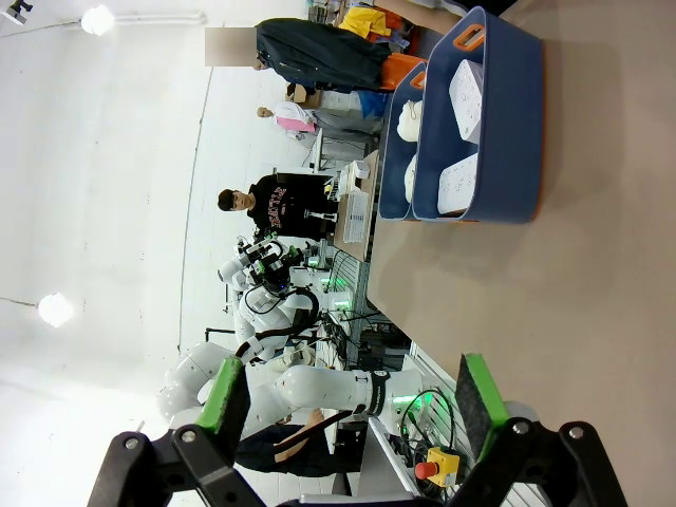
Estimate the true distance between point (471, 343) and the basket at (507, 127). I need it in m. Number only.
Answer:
0.31
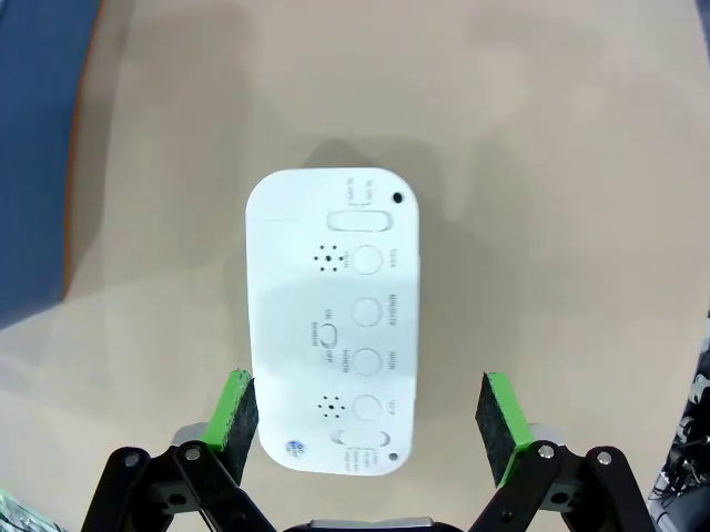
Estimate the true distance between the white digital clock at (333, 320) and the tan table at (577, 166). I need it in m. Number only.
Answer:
0.15
